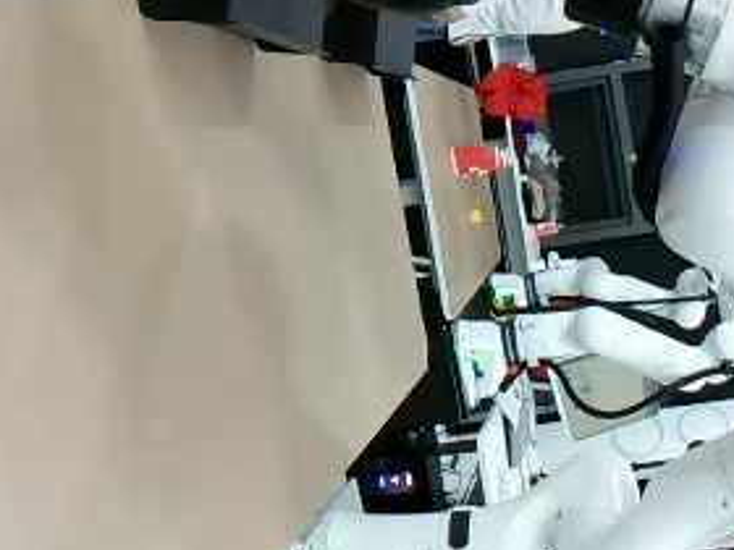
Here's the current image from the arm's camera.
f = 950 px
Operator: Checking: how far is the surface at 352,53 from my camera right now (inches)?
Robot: Approximately 39.4 inches
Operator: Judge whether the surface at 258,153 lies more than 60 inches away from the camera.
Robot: No
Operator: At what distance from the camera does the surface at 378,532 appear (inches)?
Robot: Approximately 45.5 inches
